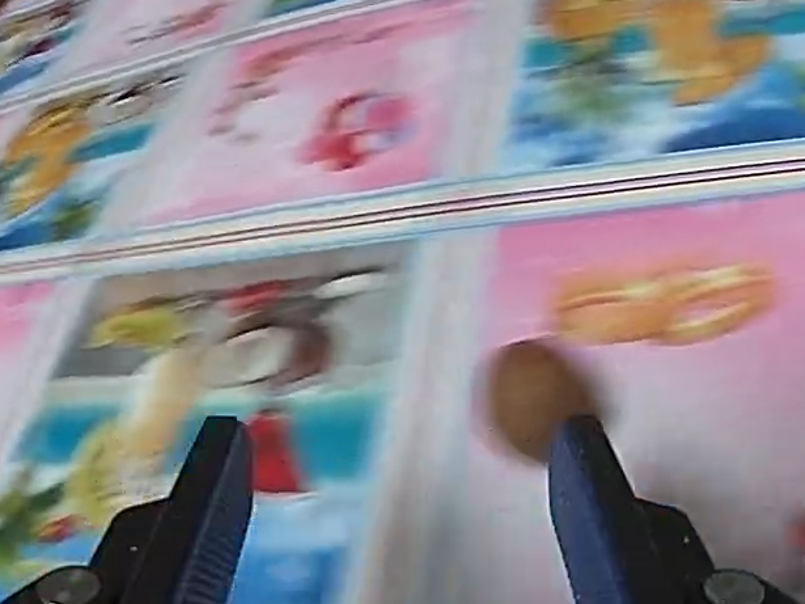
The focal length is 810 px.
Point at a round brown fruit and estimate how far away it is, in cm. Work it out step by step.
Location: (532, 387)
Edge pixels: (492, 429), (577, 362)
Size in the image = √((577 - 492)² + (429 - 362)²) = 108 px
Actual size ≈ 2.1 cm
Depth = focal length × actual size / size in the image = 810 × 2.1 / 108 = 15.8 cm
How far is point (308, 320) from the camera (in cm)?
22.2
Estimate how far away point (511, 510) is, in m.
0.159
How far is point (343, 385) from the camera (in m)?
0.201
